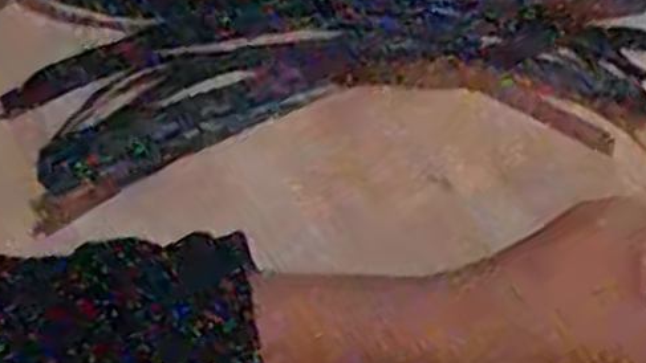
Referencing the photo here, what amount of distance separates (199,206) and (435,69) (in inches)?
5.05

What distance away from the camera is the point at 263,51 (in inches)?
19.42

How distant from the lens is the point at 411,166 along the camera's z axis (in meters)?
0.483

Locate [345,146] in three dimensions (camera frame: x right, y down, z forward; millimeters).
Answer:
(10, -16, 483)

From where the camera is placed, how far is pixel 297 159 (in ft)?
1.566

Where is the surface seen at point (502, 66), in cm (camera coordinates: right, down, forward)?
(8.4, -5.4, 49.5)

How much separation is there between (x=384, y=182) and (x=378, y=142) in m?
0.019

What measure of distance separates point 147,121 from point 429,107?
12.9 centimetres

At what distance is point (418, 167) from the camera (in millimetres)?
483

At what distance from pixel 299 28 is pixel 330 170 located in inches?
2.84

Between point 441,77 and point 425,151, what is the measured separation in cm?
3.7

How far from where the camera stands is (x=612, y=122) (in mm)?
484

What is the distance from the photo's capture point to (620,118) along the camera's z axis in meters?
0.484

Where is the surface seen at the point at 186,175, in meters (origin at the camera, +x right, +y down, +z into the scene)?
(-0.061, -0.003, 0.468)

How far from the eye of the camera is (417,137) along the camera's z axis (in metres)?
0.486

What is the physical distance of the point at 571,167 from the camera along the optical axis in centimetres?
48.3

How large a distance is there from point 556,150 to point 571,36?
0.185 feet

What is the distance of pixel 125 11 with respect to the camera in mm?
494
